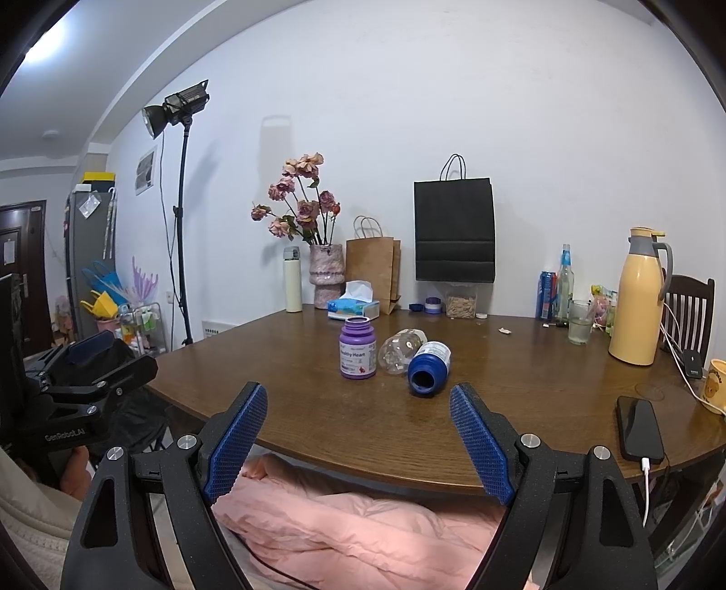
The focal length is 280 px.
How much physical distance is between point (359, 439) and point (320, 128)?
3.818 ft

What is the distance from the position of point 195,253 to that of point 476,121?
1.564 meters

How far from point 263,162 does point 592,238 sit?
142.3cm

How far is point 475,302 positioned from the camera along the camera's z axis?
0.855 metres

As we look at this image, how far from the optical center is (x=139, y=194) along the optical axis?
5.242 ft

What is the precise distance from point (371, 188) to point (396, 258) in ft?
0.949

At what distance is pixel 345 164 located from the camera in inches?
39.44

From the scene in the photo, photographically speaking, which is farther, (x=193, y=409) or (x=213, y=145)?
(x=213, y=145)

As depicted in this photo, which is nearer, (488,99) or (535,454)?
(535,454)

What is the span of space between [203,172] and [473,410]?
5.679 ft

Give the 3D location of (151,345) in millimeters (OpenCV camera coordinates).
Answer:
(-1562, 286, 1672)

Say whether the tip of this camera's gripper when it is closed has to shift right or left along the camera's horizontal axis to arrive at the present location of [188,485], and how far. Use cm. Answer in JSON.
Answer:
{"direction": "left", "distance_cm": 4.7}

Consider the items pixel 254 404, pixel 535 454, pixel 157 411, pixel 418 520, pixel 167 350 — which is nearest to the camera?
pixel 535 454

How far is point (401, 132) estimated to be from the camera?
895mm

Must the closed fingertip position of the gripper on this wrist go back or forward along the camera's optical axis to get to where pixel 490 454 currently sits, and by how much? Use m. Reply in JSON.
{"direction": "back", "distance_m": 0.054}

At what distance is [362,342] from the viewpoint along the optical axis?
0.458 m

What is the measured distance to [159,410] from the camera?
877 mm

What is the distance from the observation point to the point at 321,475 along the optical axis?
0.401 meters

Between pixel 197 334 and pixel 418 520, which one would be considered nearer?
pixel 418 520

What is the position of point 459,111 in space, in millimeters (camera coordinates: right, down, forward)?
(376, -725, 796)

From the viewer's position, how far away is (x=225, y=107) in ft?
3.811

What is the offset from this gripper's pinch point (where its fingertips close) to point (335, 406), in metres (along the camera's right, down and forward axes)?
(-0.035, 0.107, 0.258)

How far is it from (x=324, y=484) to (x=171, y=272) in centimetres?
164.5

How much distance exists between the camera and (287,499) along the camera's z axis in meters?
0.266

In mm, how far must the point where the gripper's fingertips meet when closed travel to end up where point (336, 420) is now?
252

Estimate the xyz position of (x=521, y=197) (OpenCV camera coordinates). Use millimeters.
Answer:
(565, -384, 795)

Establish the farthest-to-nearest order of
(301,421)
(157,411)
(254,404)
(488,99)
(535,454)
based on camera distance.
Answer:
(157,411), (488,99), (301,421), (254,404), (535,454)
